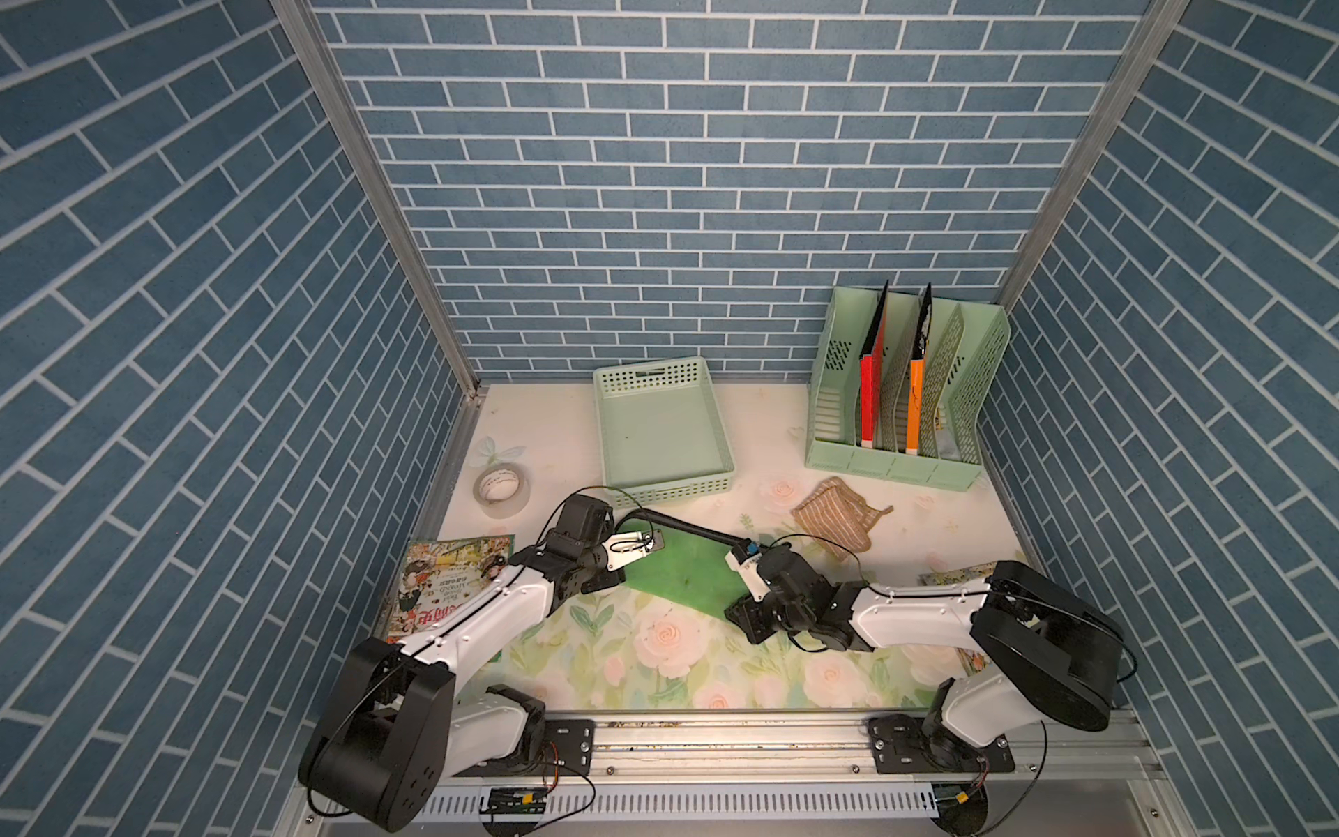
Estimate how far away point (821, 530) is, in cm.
96.5
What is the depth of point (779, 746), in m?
0.767
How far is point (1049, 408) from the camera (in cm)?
96.2
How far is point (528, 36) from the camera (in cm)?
74.1
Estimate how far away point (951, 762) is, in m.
0.660
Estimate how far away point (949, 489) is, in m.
1.042
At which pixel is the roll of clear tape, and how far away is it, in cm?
(503, 491), 103.0 cm
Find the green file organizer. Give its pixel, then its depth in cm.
(910, 378), 86.7 cm
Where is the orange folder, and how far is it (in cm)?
(918, 361), 84.7 cm
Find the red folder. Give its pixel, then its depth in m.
(870, 371), 0.888 m
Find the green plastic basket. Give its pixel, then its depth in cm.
(662, 438), 112.7 cm
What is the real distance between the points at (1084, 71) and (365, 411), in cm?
126.8
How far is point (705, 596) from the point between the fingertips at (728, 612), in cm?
4.7
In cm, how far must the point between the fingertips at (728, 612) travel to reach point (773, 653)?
9.6
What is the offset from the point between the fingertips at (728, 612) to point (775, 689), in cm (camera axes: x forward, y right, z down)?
-6.3, 7.1, 9.9
